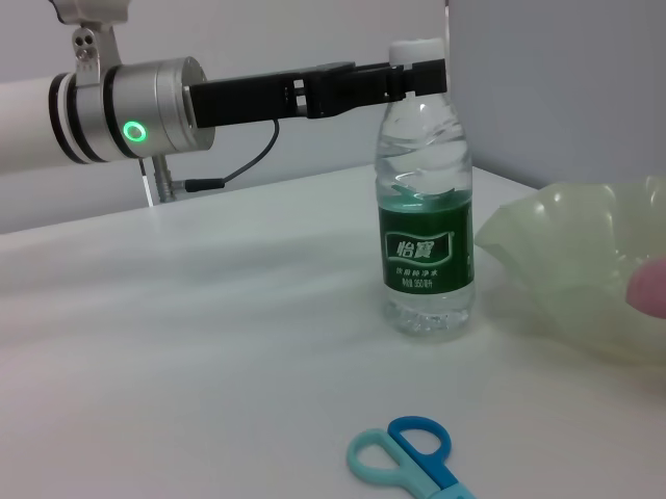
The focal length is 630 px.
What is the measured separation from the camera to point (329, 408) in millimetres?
353

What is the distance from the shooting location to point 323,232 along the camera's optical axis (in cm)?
61.4

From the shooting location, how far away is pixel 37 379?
0.409m

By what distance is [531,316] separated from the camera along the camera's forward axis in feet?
1.404

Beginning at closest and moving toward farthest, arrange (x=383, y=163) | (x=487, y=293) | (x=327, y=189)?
(x=383, y=163) → (x=487, y=293) → (x=327, y=189)

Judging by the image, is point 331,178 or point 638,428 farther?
point 331,178

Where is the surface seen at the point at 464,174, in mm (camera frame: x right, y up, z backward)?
(76, 47, -384)

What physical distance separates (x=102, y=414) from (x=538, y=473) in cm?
24.0

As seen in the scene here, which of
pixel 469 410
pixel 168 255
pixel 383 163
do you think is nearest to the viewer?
pixel 469 410

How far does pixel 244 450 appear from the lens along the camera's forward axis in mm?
326

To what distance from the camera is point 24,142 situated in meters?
0.394

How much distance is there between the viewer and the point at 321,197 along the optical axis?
723 mm

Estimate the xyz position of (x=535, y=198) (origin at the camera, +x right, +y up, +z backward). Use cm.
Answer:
(14.8, 4.0, -48.1)

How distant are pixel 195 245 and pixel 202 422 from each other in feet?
0.935

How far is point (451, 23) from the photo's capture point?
31.19 inches

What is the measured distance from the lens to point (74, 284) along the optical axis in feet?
1.798

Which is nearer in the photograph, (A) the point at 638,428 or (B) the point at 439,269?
(A) the point at 638,428

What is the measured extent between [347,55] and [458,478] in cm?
59.0

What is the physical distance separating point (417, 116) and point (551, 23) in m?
0.322

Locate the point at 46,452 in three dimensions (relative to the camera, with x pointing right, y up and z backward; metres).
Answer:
(-0.157, -0.108, -0.340)

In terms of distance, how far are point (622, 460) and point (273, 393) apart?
0.187 m

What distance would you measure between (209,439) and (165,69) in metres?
0.218

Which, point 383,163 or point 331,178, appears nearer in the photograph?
point 383,163
